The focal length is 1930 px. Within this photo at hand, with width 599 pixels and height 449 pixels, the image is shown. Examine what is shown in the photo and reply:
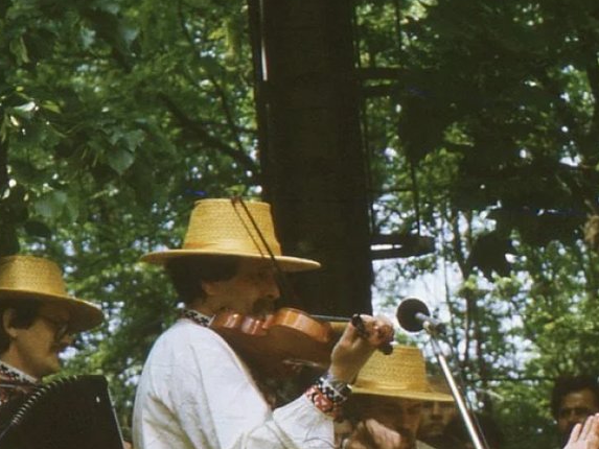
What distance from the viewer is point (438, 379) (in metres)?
9.10

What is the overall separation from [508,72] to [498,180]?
1.83 feet

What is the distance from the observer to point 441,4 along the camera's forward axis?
29.5 feet

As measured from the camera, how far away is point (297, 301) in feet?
19.8

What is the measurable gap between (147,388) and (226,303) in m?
0.44

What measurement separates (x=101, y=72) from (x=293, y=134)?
809 cm

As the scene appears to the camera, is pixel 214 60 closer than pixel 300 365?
No

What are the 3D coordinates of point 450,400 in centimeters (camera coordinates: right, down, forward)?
(65, 76, 835)

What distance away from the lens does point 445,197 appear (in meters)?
9.37

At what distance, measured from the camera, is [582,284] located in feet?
62.4

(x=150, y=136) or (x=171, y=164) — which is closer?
(x=150, y=136)

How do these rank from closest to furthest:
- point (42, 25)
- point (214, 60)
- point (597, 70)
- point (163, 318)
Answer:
point (42, 25), point (597, 70), point (214, 60), point (163, 318)

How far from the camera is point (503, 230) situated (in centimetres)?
867

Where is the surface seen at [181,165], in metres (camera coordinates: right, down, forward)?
(-0.75, -0.38, 12.41)

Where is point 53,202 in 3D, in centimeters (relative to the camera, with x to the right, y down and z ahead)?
(-92, -8, 736)

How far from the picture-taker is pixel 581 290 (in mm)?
18743

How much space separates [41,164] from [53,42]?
23.9 inches

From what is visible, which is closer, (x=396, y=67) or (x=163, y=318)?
(x=396, y=67)

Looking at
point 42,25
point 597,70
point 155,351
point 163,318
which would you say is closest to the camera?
point 155,351

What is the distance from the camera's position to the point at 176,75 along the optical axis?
15423 mm

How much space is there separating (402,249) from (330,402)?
3.35 meters

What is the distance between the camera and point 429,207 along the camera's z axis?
42.3 ft

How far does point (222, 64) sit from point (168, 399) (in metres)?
10.3
